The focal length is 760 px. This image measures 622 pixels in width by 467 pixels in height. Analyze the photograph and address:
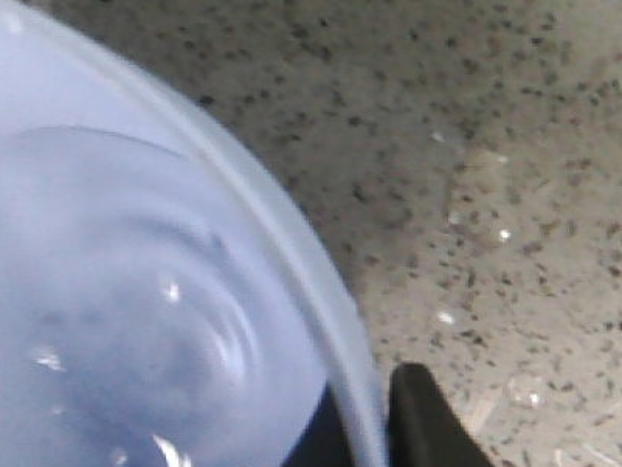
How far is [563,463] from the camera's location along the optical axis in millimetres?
152

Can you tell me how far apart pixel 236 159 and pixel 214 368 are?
0.049 meters

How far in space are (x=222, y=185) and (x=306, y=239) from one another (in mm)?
16

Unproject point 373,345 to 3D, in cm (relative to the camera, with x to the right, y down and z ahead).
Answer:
(1.3, 2.4, 16.3)

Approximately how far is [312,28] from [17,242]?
0.071 metres

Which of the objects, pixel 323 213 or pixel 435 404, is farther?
pixel 323 213

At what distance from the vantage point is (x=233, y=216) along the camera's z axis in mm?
142

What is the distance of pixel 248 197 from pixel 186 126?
15 millimetres

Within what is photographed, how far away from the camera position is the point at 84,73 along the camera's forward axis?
0.401 feet

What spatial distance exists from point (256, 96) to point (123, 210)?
0.124ft

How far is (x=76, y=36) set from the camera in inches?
4.59

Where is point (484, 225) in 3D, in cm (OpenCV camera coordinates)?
(3.5, -0.2, 15.1)

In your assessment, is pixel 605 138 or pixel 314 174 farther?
pixel 314 174

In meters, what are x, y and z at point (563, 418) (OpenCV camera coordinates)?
(0.051, 0.037, 0.151)

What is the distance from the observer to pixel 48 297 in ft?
0.505

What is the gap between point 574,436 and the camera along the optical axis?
150 millimetres

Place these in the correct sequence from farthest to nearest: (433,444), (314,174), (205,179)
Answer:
1. (314,174)
2. (205,179)
3. (433,444)

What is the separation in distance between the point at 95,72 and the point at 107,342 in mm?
58

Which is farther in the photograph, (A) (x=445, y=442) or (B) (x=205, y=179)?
(B) (x=205, y=179)

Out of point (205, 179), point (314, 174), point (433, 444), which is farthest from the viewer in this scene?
point (314, 174)

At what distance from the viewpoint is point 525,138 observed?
14.7 centimetres

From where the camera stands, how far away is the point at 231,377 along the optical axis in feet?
0.498

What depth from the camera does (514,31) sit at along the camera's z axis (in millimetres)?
145
